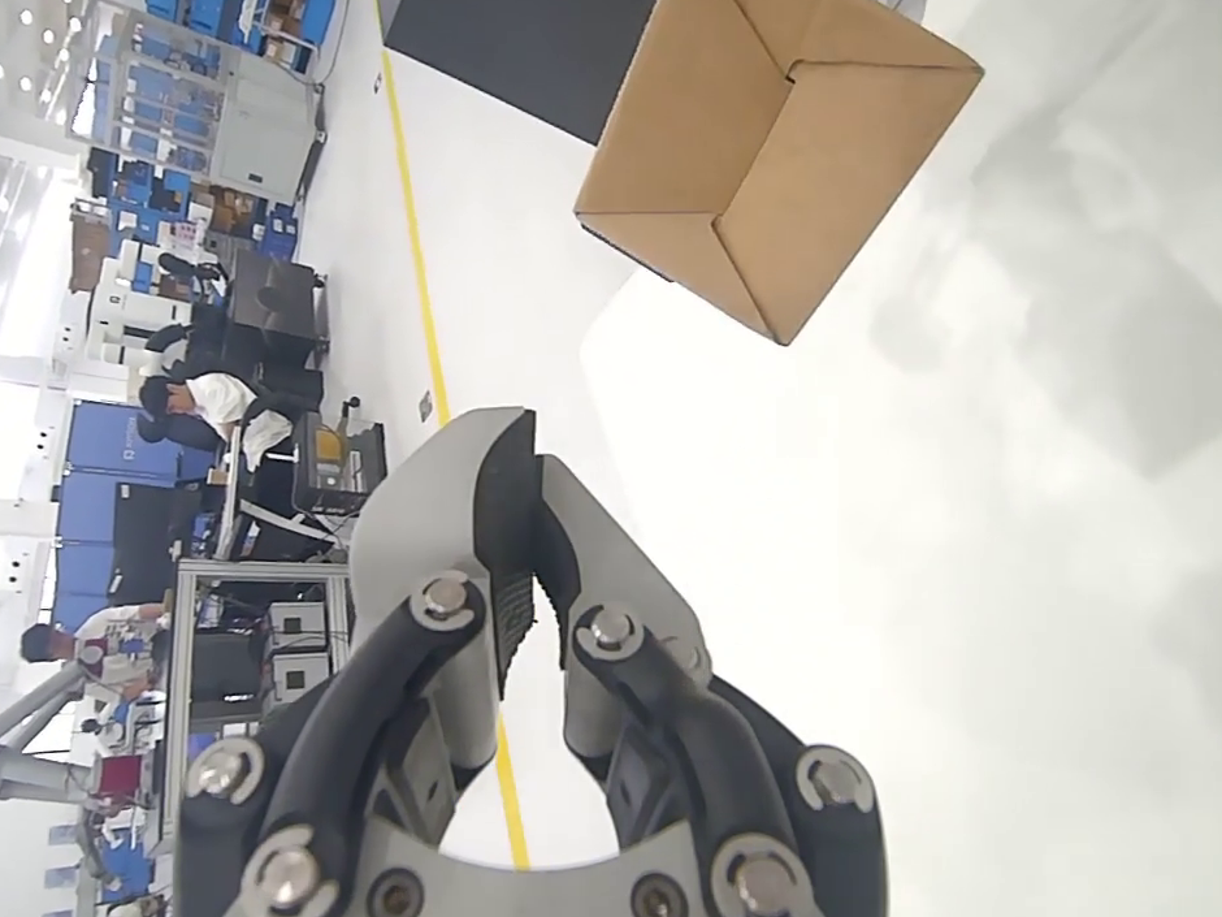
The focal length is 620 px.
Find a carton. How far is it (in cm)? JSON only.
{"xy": [774, 129], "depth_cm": 16.8}
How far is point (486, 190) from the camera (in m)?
2.594
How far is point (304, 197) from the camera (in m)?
5.618
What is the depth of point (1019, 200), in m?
0.412
